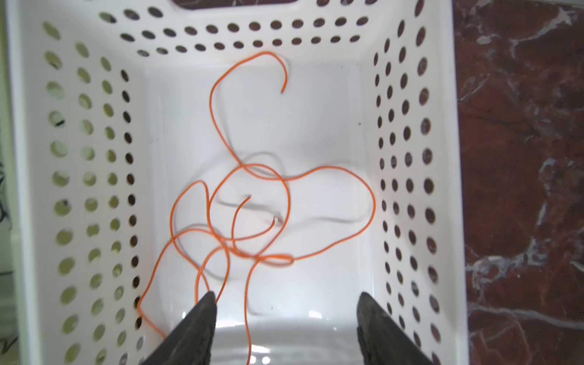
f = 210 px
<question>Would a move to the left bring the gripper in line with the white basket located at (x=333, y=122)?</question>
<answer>no</answer>
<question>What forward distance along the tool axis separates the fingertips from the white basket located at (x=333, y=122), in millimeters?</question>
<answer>about 117 millimeters</answer>
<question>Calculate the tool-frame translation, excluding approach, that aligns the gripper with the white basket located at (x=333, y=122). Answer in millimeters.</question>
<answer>39 millimeters right, 53 millimeters up</answer>
